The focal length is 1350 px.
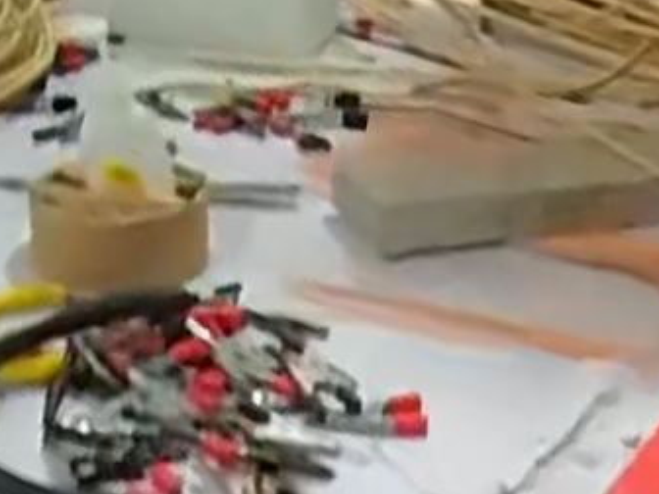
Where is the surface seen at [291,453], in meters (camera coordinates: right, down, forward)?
(-0.014, 0.077, 0.503)

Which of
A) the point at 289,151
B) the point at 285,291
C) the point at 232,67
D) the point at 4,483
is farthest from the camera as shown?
the point at 232,67

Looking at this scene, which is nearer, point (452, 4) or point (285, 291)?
point (285, 291)

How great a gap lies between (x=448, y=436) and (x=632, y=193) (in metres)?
0.229

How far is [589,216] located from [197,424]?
25.7 centimetres

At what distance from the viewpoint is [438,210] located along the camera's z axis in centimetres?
65.7

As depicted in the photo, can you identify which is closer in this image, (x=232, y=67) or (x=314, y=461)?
(x=314, y=461)

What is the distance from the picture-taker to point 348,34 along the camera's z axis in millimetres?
969

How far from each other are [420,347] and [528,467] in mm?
103

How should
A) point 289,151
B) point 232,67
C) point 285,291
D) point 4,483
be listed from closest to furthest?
1. point 4,483
2. point 285,291
3. point 289,151
4. point 232,67

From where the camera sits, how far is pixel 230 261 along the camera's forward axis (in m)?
0.653

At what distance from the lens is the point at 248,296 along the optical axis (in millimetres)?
612

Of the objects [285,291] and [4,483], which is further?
[285,291]

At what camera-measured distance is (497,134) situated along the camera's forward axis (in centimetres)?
79.6

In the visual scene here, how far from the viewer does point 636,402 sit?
54.0 centimetres

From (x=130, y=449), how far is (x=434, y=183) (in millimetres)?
232

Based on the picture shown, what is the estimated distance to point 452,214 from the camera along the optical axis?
65.8 cm

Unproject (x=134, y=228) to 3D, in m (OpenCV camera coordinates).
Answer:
(-0.089, -0.009, 0.624)

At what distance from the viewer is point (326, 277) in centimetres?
64.4

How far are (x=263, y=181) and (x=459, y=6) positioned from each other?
0.994 ft

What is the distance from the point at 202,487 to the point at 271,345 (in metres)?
0.104

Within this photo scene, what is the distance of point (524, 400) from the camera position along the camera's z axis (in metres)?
0.543

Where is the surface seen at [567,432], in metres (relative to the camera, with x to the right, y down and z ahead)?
(0.092, 0.072, 0.520)
